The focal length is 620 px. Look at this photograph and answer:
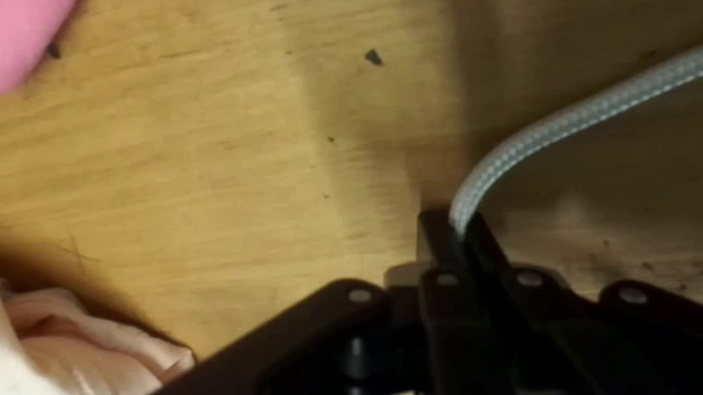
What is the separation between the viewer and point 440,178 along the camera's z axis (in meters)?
0.169

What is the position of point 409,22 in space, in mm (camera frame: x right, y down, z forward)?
(14, -41, 144)

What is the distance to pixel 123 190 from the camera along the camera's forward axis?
0.203m

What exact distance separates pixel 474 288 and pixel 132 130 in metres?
0.116

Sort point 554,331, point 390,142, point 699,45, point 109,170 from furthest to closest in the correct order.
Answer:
point 109,170 → point 390,142 → point 699,45 → point 554,331

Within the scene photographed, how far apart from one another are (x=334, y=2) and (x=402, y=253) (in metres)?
0.080

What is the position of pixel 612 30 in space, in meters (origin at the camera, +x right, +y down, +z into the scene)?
(0.057, -0.036, 0.134)

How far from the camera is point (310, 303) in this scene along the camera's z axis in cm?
11.9

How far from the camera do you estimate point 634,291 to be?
0.400 ft

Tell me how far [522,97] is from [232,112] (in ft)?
0.257

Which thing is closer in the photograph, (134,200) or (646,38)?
(646,38)

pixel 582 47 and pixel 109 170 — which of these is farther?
pixel 109 170

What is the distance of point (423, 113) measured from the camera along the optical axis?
0.158 meters

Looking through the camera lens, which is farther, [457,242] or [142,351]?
[142,351]

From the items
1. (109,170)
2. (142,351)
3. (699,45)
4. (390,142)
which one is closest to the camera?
(699,45)

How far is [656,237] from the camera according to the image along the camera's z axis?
6.46 inches

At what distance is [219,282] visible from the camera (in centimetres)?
22.0

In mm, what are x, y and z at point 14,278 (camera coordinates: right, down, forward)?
(-136, 33, 250)

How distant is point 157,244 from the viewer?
0.216 metres

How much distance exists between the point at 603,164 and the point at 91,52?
14.0 cm

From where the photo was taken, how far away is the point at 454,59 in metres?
0.147

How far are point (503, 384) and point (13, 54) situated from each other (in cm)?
14.9

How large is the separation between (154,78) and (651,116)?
0.128 metres
